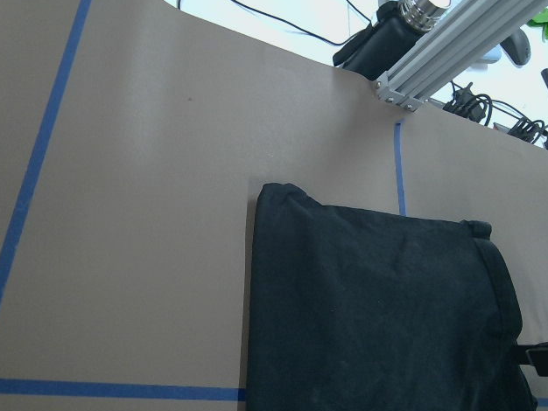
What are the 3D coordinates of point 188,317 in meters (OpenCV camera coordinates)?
(-0.075, 0.098, 0.355)

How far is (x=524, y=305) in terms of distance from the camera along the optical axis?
54.3 centimetres

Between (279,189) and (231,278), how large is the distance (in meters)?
0.104

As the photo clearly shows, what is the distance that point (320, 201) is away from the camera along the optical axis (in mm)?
461

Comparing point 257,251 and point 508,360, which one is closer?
point 257,251

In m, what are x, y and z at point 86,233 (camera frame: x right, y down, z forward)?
(-0.159, 0.023, 0.344)

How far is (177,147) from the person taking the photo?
40.8 centimetres

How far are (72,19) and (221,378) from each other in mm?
375

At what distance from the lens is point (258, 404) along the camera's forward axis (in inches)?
13.65

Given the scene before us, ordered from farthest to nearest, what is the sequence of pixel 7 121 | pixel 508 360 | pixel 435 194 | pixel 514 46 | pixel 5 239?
pixel 514 46, pixel 435 194, pixel 508 360, pixel 7 121, pixel 5 239

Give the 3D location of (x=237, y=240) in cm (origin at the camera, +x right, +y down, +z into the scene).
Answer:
(-3.6, 3.4, 40.1)

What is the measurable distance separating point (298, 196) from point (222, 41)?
0.210 metres

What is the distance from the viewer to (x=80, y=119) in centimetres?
37.7

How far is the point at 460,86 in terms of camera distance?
80.0 cm

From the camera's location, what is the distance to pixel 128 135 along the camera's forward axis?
390 millimetres

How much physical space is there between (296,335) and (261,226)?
10.9cm

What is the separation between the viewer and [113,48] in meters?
0.416

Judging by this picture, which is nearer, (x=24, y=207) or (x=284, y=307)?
(x=24, y=207)

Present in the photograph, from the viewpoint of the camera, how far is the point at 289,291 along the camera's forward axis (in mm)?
394

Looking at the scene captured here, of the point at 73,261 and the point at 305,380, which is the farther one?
the point at 305,380

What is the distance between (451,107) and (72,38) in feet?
2.035

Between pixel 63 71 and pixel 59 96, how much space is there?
0.029m

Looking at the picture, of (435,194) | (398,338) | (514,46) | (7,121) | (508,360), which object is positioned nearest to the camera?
(7,121)
